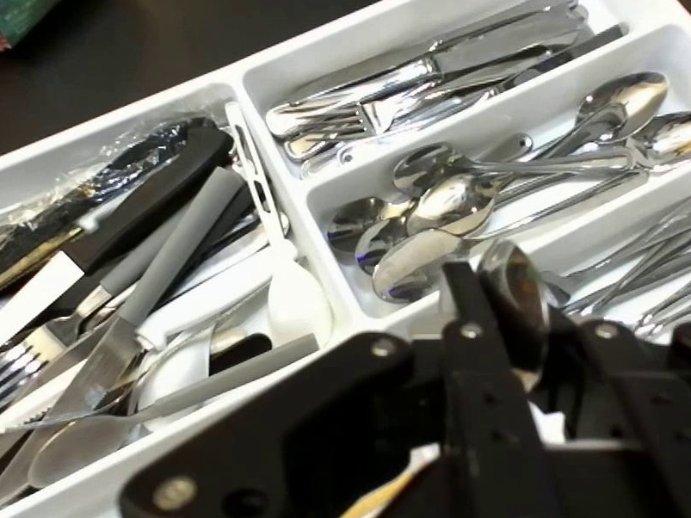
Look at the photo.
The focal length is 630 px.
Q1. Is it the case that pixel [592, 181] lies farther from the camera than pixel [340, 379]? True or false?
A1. True.

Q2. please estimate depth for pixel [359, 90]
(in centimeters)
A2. 41.7 cm.

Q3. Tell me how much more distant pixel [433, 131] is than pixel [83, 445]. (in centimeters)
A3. 5.0 cm.

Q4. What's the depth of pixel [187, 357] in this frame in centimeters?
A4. 35.6 cm.

